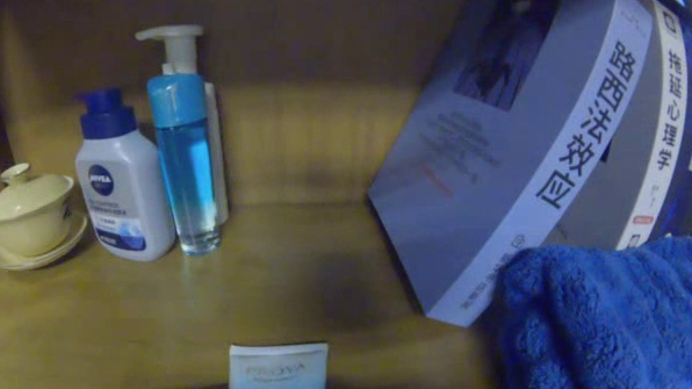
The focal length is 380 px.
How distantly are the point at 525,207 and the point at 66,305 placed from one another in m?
0.282

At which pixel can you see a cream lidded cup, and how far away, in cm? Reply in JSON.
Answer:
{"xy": [28, 213], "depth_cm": 20.1}

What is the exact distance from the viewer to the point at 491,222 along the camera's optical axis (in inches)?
7.35

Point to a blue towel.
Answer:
(628, 381)

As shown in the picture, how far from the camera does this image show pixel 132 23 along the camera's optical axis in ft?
0.811

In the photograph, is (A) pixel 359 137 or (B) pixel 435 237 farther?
(A) pixel 359 137

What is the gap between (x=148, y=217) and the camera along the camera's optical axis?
232 mm

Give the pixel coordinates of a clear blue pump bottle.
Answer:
(187, 149)

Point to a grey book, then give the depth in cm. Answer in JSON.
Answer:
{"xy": [513, 149], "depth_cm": 18.8}

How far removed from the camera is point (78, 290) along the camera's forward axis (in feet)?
0.676

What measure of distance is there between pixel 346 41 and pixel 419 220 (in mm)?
172

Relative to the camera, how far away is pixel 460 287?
0.644ft

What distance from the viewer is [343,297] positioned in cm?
22.8

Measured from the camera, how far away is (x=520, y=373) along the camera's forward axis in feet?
0.490

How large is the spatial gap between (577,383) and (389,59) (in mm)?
285

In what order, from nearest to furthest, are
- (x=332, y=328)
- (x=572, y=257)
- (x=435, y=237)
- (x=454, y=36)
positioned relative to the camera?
(x=572, y=257), (x=332, y=328), (x=435, y=237), (x=454, y=36)

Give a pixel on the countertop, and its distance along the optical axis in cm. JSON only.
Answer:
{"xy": [106, 359], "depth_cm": 15.6}

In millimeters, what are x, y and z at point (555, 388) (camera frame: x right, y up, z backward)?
(92, -82, -120)

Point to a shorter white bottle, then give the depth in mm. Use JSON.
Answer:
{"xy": [123, 184], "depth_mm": 216}

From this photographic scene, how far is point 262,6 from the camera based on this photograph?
0.264 m

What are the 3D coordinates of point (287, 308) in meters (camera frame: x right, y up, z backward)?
(-0.034, -0.077, -0.214)

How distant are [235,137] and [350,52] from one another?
0.415ft

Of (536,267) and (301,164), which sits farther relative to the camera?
(301,164)
